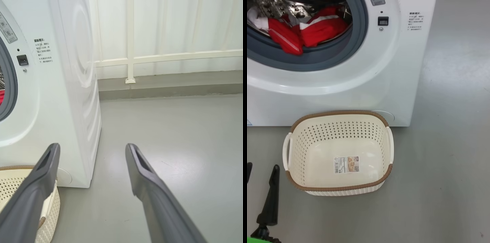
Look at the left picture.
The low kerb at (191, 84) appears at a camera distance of 44 inches.
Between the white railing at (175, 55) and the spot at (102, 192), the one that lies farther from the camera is the white railing at (175, 55).
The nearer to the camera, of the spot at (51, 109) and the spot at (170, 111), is the spot at (51, 109).
